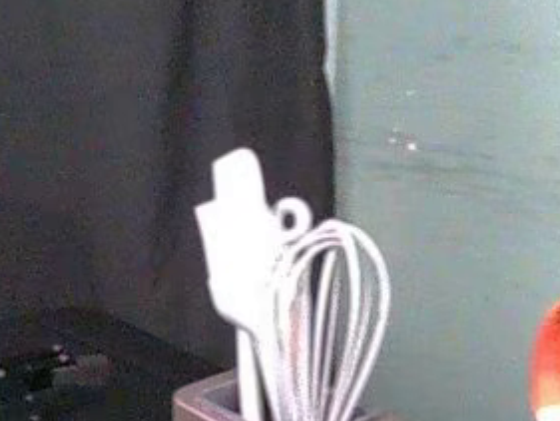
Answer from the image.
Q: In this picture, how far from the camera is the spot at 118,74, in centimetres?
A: It's 87.4cm away.
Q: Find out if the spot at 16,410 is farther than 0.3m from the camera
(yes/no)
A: yes
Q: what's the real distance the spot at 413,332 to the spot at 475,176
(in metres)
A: roughly 0.212m
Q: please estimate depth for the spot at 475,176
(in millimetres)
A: Depth: 872mm.
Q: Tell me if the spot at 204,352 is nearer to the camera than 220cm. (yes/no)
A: yes
